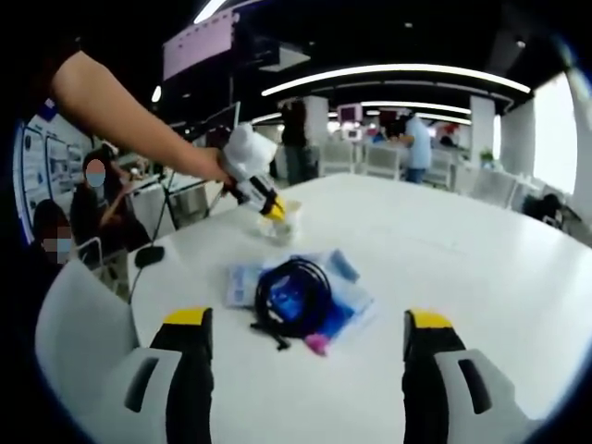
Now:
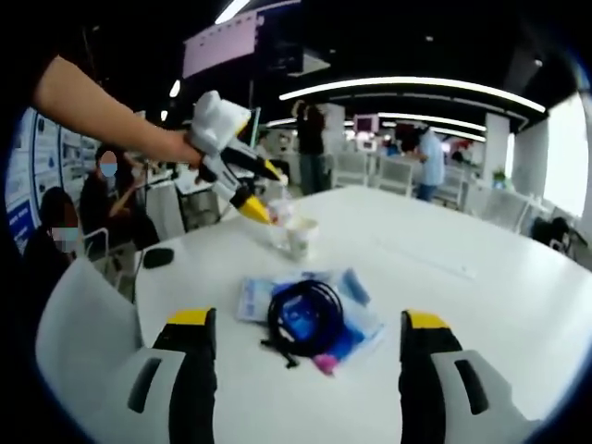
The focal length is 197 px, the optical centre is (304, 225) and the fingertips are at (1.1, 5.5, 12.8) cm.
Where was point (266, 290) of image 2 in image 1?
[254, 276]
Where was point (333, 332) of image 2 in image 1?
[322, 310]
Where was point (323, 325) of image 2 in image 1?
[311, 304]
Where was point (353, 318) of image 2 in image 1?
[342, 294]
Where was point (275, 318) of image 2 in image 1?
[263, 301]
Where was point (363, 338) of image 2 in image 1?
[353, 313]
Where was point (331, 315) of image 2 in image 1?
[319, 294]
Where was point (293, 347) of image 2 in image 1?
[283, 328]
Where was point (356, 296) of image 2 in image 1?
[344, 273]
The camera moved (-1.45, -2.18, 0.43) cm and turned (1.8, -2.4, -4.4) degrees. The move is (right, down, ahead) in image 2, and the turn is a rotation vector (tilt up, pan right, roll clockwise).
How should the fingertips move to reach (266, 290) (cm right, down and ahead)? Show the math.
Match in image 1: (254, 276)
Lens distortion: too large to triangulate
Estimated depth ≈ 33.3 cm
Right of the camera ≈ -6.7 cm
Down from the camera ≈ 11.7 cm
Offset = (right, down, depth) - fingertips = (-6.7, 11.7, 33.3) - (1.1, 5.5, 12.8) = (-7.8, 6.2, 20.5) cm
If I closed now, would that point be between the fingertips? no
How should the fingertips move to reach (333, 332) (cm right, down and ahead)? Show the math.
Match in image 1: (322, 310)
Lens distortion: too large to triangulate
Estimated depth ≈ 22.6 cm
Right of the camera ≈ 3.8 cm
Down from the camera ≈ 13.9 cm
Offset = (right, down, depth) - fingertips = (3.8, 13.9, 22.6) - (1.1, 5.5, 12.8) = (2.7, 8.4, 9.8) cm
If I closed now, would that point be between the fingertips? no
